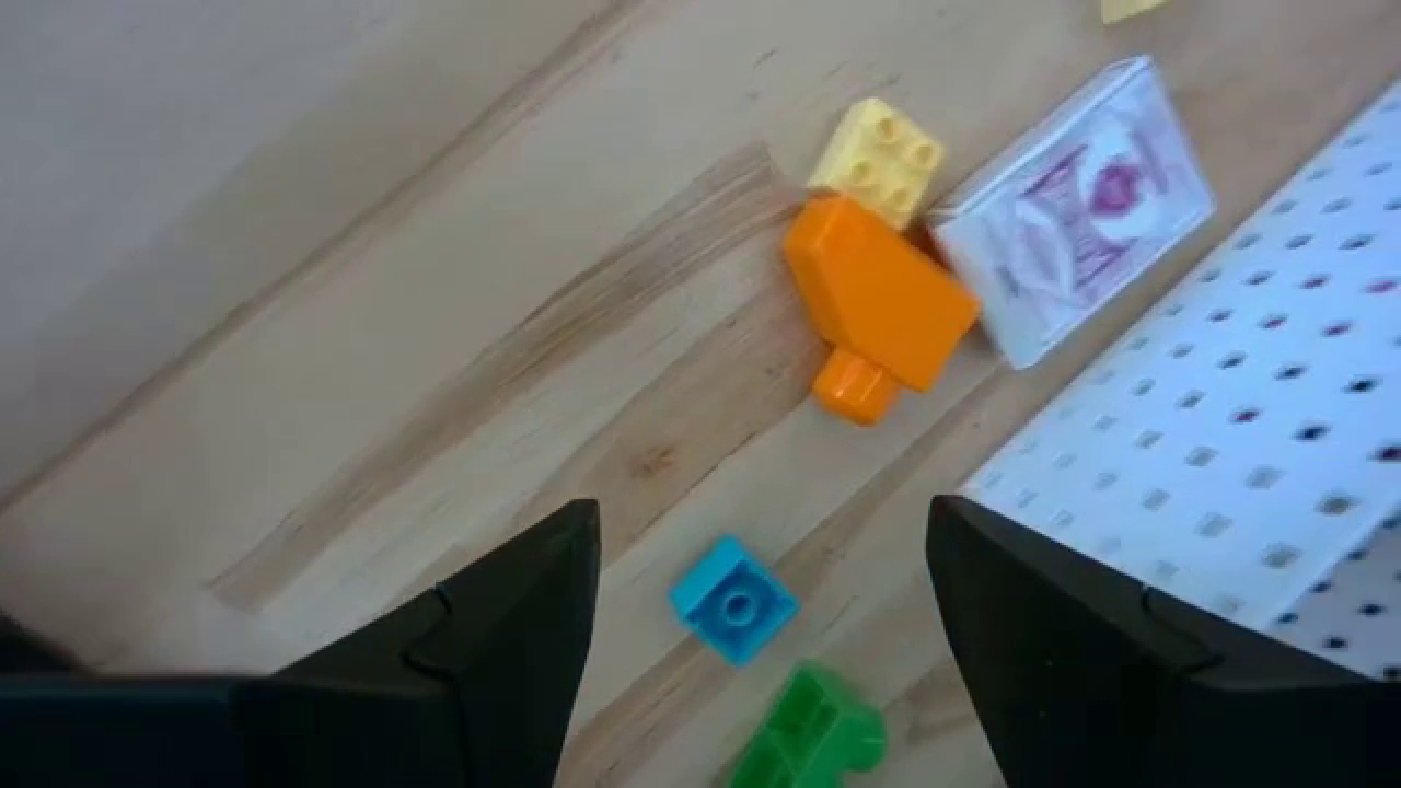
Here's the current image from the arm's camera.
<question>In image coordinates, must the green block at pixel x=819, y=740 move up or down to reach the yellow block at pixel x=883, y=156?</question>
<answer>up</answer>
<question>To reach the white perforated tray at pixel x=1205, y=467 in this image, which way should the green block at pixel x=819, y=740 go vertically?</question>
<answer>up</answer>
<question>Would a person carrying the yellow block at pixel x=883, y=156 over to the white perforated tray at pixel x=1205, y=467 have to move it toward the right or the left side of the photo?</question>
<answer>right</answer>
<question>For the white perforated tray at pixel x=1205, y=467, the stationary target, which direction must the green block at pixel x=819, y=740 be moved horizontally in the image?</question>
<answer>right</answer>
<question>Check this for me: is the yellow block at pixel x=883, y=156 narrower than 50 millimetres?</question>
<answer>yes</answer>
